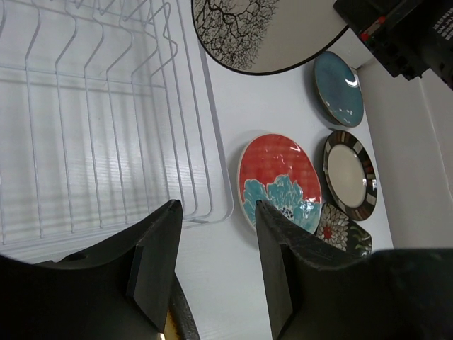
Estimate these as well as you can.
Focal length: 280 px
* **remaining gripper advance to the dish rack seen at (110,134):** 19.4 cm
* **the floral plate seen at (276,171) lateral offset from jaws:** 9.8 cm to the right
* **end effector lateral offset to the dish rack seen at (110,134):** 15.2 cm to the left
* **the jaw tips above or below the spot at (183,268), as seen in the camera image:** above
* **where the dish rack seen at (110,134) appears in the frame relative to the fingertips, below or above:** above
